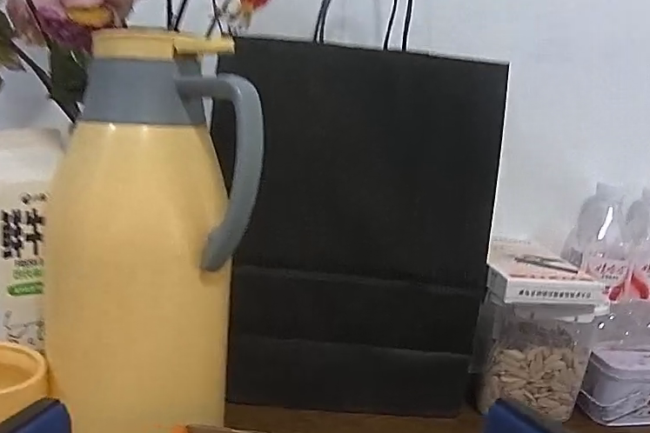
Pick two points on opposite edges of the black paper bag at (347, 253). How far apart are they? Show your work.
Real span ≈ 32.6 cm
Edges: (334, 413), (365, 48)
Span in pixels = √((365 − 334)² + (413 − 48)²) = 366 px
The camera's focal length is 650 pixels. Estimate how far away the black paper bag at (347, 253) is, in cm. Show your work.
Depth = focal length × real span / span in pixels = 650 × 32.6 / 366 = 57.9 cm
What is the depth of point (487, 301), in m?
0.559
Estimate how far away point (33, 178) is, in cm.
49.3
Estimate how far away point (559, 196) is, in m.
0.655
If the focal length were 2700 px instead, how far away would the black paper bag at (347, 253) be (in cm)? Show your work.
Depth = focal length × real span / span in pixels = 2700 × 32.6 / 366 = 240.5 cm
